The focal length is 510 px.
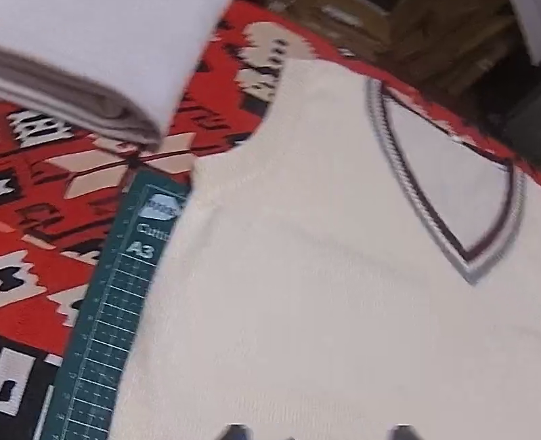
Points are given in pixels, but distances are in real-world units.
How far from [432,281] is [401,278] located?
2.9 cm

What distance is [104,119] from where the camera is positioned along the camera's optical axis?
0.962 ft

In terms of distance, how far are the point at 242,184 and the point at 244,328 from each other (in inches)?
3.79

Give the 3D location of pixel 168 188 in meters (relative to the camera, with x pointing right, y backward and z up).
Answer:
(-0.059, -0.293, 0.019)

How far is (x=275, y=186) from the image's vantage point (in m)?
0.321

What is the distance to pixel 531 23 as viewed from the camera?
1375mm

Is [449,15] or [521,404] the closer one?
[521,404]

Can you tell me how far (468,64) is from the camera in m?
1.587

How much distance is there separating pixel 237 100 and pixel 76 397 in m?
0.243

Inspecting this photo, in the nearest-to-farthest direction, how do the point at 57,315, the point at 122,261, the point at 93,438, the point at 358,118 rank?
the point at 93,438
the point at 57,315
the point at 122,261
the point at 358,118

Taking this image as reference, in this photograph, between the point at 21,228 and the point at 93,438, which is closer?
the point at 93,438

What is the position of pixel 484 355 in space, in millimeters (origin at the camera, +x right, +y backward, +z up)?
(149, -320, -91)

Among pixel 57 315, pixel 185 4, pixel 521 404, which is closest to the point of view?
pixel 57 315

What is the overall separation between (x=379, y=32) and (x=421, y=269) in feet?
4.906

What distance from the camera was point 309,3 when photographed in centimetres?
155.8

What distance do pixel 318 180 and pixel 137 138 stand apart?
124 mm

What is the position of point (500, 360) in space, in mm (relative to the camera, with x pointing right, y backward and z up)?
(164, -324, -96)

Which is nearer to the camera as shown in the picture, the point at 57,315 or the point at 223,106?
the point at 57,315

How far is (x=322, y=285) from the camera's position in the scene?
29.1 cm

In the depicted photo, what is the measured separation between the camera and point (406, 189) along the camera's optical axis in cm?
39.1

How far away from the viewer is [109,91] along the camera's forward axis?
0.276m

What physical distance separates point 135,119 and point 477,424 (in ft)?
0.930

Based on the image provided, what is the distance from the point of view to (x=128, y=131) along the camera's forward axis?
0.978ft
